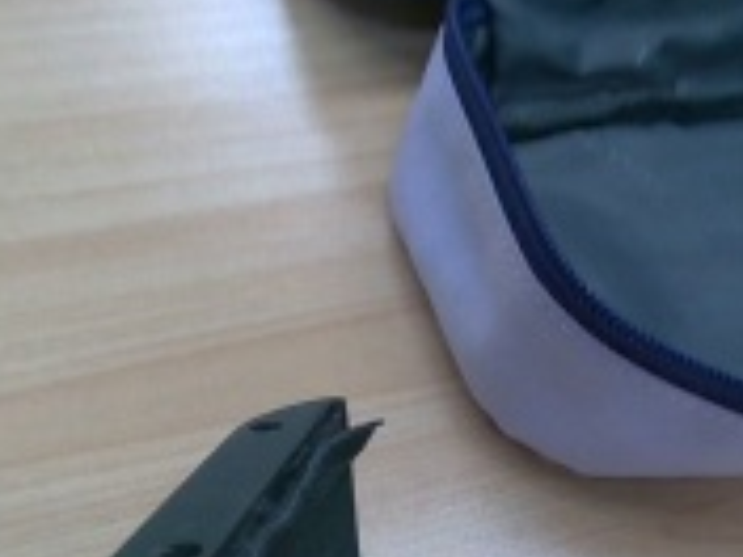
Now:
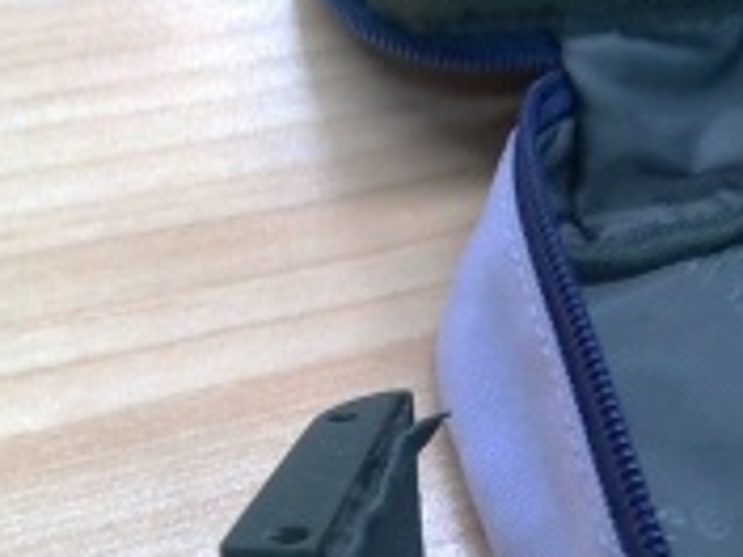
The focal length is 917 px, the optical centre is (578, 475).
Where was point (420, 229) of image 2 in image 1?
[375, 114]
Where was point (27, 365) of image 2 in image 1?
[83, 187]
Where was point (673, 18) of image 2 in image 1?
out of view
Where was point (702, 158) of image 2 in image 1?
[585, 61]
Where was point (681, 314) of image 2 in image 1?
[570, 163]
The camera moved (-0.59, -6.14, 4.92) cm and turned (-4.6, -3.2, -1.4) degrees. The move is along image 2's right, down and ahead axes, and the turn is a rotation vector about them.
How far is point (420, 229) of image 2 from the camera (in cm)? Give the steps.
Match in image 1: (375, 114)
Lens distortion: small
Corrected for the turn = (375, 114) rotated by (4.6, 3.2, 1.4) degrees = (432, 26)
Parallax in y = 26 − 229 = -203 px
Pixels from centre = 26 − 475 = -449 px
Depth = (focal length × move down − pixels from centre × move ahead) ÷ parallax = (917 × (-6.14) − (-449) × 4.92) ÷ (-203) = (-5630.38 − (-2209.08)) ÷ (-203) = -3421.3 ÷ (-203) = 16.9 cm
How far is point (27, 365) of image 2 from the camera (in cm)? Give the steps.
Match in image 1: (83, 187)
Lens distortion: small
Corrected for the turn = (83, 187) rotated by (4.6, 3.2, 1.4) degrees = (142, 102)
Parallax in y = 102 − 365 = -263 px
Pixels from centre = 102 − 475 = -373 px
Depth = (focal length × move down − pixels from centre × move ahead) ÷ parallax = (917 × (-6.14) − (-373) × 4.92) ÷ (-263) = (-5630.38 − (-1835.16)) ÷ (-263) = -3795.22 ÷ (-263) = 14.4 cm
